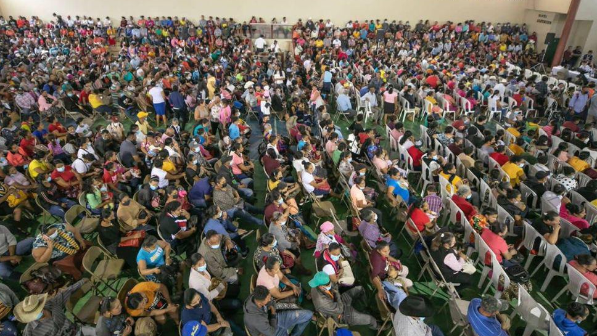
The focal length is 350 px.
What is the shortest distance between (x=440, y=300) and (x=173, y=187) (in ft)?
13.7

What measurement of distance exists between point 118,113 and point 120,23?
14.6 meters

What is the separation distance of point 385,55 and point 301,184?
13.0 m

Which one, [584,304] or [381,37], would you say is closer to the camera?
[584,304]

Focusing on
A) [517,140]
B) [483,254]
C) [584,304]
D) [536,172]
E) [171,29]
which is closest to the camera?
[584,304]

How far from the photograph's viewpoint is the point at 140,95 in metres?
10.1

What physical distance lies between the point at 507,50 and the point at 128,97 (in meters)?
19.4

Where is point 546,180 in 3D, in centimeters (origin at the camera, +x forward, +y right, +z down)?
(619, 413, 22)

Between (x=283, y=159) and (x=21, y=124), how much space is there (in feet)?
21.2

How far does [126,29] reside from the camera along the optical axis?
20.4 metres

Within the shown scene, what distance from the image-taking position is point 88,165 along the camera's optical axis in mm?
6284

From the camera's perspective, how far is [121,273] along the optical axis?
16.1ft

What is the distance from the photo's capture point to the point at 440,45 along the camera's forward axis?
19.5 m

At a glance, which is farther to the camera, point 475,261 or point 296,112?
point 296,112

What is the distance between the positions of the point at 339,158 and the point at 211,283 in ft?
12.0

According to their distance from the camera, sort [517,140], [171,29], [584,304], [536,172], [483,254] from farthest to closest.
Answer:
1. [171,29]
2. [517,140]
3. [536,172]
4. [483,254]
5. [584,304]

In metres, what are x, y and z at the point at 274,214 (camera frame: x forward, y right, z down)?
(4.48, -0.31, 0.60)

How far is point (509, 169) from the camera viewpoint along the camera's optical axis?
653cm

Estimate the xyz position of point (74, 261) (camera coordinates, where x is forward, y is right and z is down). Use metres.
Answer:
(4.38, -2.92, 1.21)

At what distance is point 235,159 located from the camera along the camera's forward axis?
639cm

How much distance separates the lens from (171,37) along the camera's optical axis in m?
19.8

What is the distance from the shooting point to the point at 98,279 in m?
4.25
